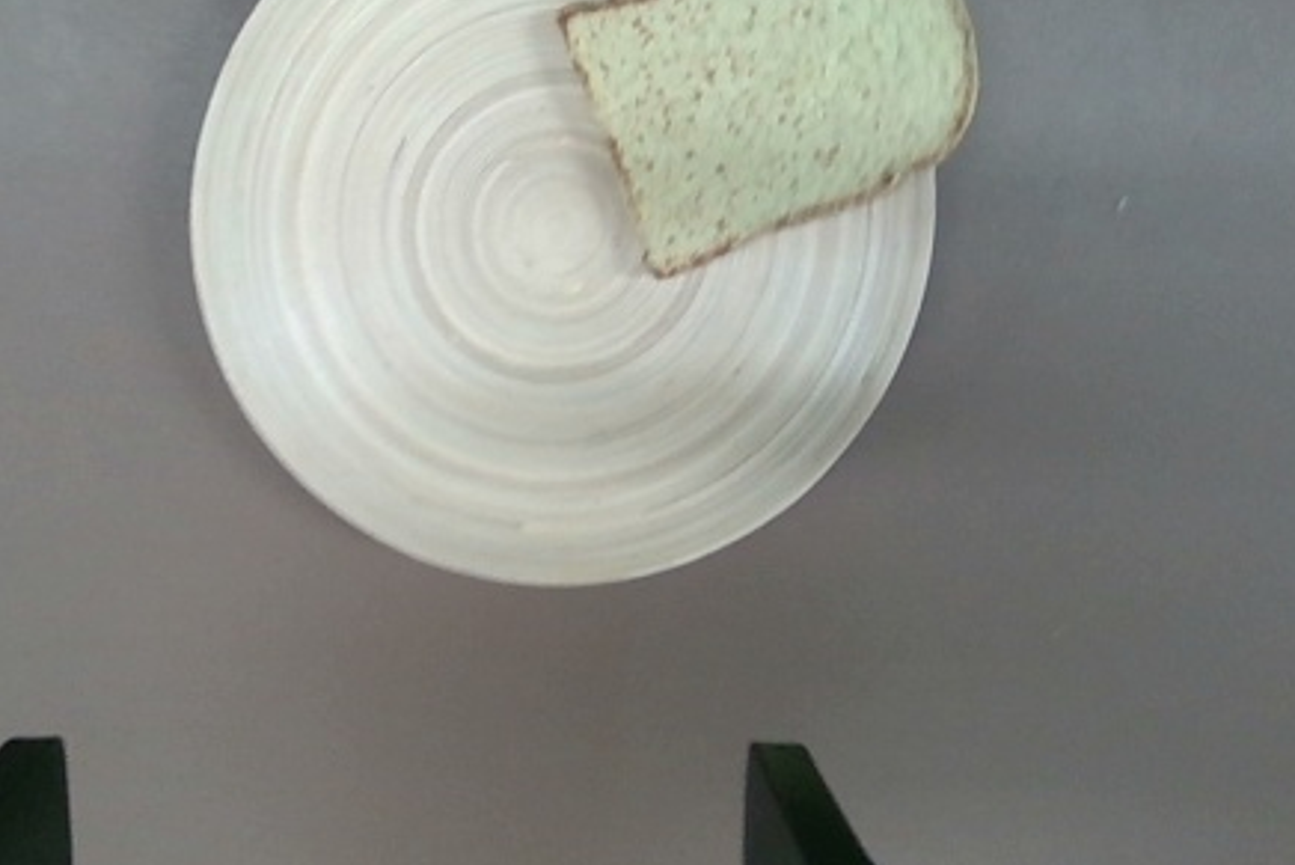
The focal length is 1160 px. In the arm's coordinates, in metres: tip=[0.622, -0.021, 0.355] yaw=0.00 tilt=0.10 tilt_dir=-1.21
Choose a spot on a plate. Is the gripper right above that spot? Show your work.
Plate: pixel (470, 331)
Going straight down, the gripper lands at: (427, 377)
Gap right in the image ~ 0.019 m
Gap up in the image ~ 0.019 m
Image right, in the arm's axes = (cos(yaw), sin(yaw)) = (cos(0.00), sin(0.00)) = (1.000, 0.000)
Image up, in the arm's axes = (-sin(yaw), cos(yaw)) = (0.000, 1.000)
Move = gap right * image right + gap up * image up = 0.019 * (1.000, 0.000) + 0.019 * (0.000, 1.000) = (0.019, 0.019) m
Target = tip + move = (0.622, -0.021) + (0.019, 0.019) = (0.641, -0.002) m
Distance to move = sqrt(0.019**2 + 0.019**2) = 0.027 m
Lined up (within 0.02 m)? 0.027 >= 0.02, so no
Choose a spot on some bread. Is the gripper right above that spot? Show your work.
Bread: pixel (782, 87)
Going straight down, the gripper lands at: (427, 377)
Gap right in the image ~ 0.141 m
Gap up in the image ~ 0.118 m
Image right, in the arm's axes = (cos(yaw), sin(yaw)) = (cos(0.00), sin(0.00)) = (1.000, 0.000)
Image up, in the arm's axes = (-sin(yaw), cos(yaw)) = (0.000, 1.000)
Move = gap right * image right + gap up * image up = 0.141 * (1.000, 0.000) + 0.118 * (0.000, 1.000) = (0.141, 0.118) m
Target = tip + move = (0.622, -0.021) + (0.141, 0.118) = (0.763, 0.097) m
Distance to move = sqrt(0.141**2 + 0.118**2) = 0.184 m
Lined up (within 0.02 m)? 0.184 >= 0.02, so no
